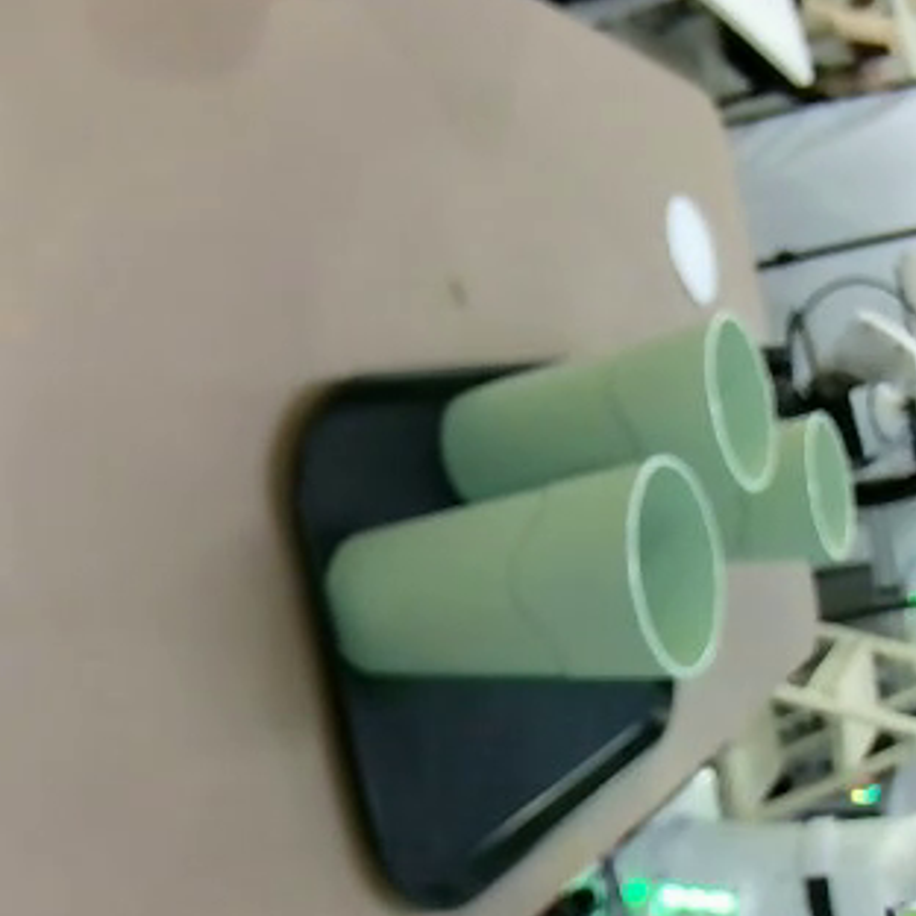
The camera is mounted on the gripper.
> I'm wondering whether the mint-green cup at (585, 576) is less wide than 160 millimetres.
Yes.
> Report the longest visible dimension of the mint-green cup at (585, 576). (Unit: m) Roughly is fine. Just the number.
0.17
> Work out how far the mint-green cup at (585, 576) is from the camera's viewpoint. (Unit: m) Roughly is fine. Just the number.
0.39
